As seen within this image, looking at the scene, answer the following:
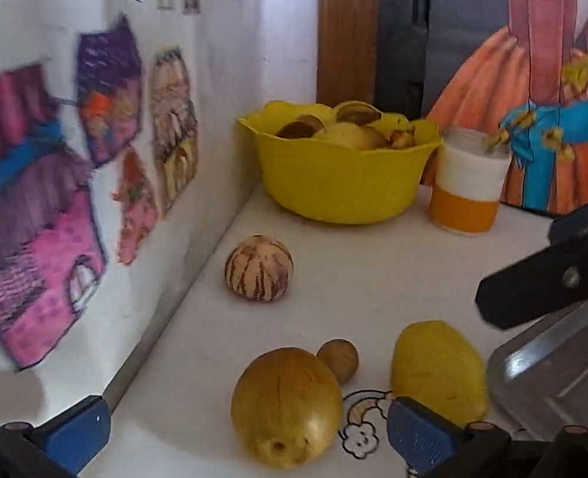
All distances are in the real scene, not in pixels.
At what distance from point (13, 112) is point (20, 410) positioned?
0.361 feet

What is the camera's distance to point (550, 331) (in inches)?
11.13

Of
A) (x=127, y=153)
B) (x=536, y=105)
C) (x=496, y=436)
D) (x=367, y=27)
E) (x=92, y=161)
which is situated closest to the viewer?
(x=496, y=436)

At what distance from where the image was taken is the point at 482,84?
701mm

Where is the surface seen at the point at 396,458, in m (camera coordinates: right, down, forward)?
(0.056, 0.112, 0.202)

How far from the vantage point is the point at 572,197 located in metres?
0.77

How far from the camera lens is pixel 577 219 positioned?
0.604 ft

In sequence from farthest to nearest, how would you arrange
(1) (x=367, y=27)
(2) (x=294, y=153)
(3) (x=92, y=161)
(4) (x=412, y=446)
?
(1) (x=367, y=27)
(2) (x=294, y=153)
(3) (x=92, y=161)
(4) (x=412, y=446)

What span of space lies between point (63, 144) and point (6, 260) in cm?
5.2

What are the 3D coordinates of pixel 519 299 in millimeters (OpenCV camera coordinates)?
(78, 18, 134)

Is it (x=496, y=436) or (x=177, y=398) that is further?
(x=177, y=398)

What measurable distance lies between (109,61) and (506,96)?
2.418 feet

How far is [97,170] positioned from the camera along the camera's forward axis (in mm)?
174

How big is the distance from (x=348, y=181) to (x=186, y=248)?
16.0 centimetres

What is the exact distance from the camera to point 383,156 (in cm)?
36.5

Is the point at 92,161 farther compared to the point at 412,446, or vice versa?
the point at 92,161

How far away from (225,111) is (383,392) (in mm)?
273

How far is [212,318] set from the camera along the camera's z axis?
29.3cm

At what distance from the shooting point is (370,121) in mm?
488

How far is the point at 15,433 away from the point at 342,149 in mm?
327

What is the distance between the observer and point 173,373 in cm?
23.9

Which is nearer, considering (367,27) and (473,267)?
(473,267)

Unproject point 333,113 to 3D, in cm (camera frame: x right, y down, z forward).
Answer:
(4.4, -13.7, 46.0)
